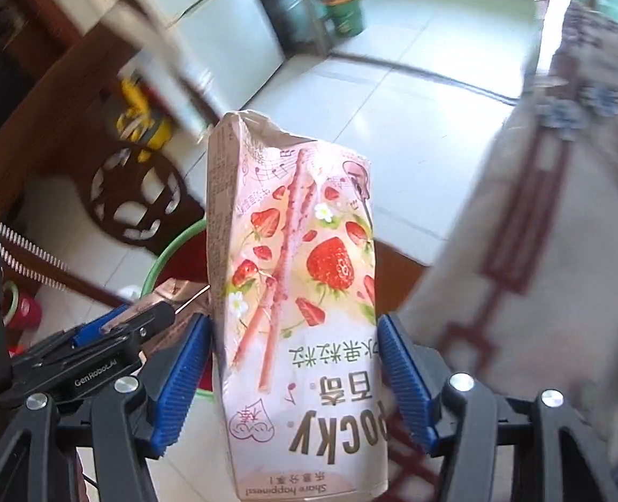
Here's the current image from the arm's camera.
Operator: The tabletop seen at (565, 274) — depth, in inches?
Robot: The camera is 8.0 inches from the tabletop seen at (565, 274).
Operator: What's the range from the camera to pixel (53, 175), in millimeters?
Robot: 353 millimeters or so.
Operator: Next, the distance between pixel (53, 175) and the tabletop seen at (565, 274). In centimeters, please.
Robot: They're about 59.6 centimeters apart.
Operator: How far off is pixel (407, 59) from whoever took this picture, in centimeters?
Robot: About 138.3 centimeters.
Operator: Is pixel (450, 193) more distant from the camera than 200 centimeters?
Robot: no
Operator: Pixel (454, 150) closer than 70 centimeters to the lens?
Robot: no
